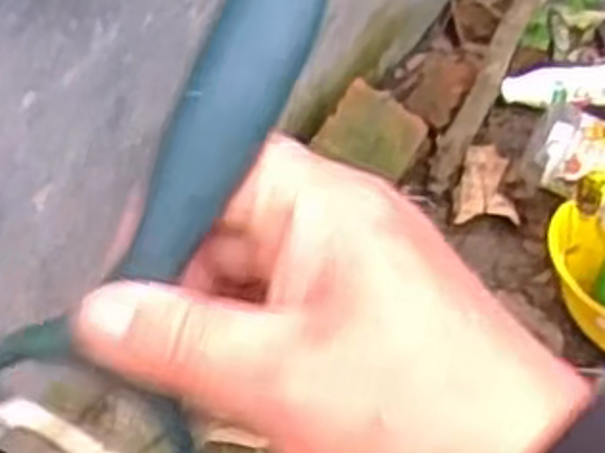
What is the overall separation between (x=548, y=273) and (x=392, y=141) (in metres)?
0.248

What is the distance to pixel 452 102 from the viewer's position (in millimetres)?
1571

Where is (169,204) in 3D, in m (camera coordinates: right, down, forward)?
(-0.030, -0.005, 0.281)

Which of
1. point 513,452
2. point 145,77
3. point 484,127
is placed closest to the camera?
point 513,452

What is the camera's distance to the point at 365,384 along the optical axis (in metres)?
0.253

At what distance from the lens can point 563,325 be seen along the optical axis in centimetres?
148.3

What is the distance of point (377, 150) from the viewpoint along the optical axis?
139.5cm

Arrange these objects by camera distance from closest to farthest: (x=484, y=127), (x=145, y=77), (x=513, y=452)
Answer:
1. (x=513, y=452)
2. (x=145, y=77)
3. (x=484, y=127)

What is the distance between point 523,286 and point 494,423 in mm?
1267

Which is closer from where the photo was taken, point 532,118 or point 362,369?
point 362,369

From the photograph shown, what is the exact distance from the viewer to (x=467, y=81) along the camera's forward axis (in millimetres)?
1595

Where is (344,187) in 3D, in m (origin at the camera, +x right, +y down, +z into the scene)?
(0.009, -0.008, 0.272)

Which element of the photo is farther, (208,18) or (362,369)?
(208,18)

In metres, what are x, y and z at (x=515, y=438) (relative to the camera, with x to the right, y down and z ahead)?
(0.042, 0.042, 0.251)

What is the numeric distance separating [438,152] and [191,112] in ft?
4.240

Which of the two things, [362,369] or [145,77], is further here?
[145,77]

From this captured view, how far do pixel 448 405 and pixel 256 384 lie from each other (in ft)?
0.128

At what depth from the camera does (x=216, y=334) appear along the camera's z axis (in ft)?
0.864

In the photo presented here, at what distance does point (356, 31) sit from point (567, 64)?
31.9 centimetres

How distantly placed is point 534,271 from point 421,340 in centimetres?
126.3

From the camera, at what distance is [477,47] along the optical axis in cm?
163.8

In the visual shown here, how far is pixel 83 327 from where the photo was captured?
272 mm

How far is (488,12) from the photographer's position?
5.457 ft
